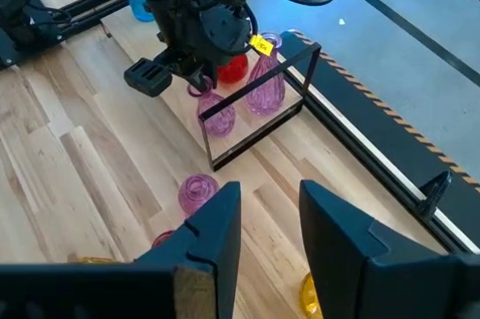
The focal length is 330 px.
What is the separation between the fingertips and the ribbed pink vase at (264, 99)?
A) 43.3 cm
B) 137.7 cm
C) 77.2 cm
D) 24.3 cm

A

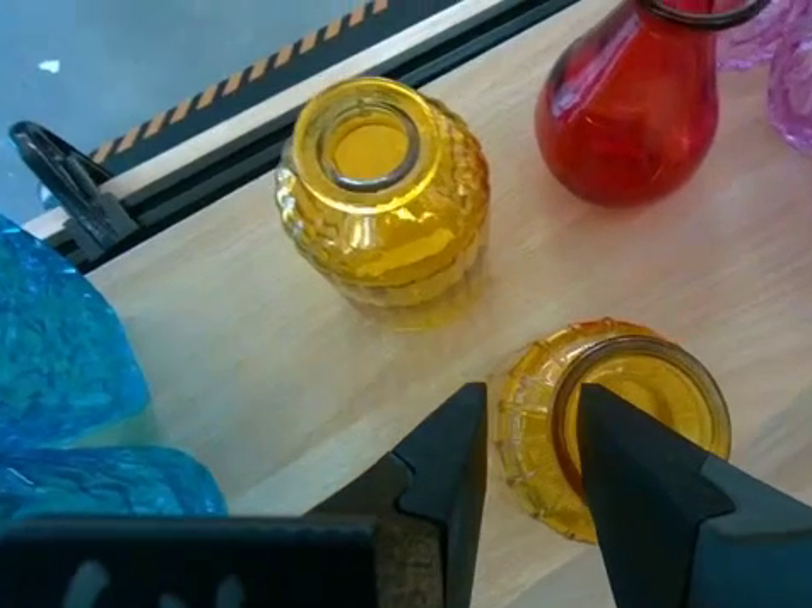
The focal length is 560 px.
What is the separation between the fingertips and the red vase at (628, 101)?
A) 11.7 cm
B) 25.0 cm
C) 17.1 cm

A

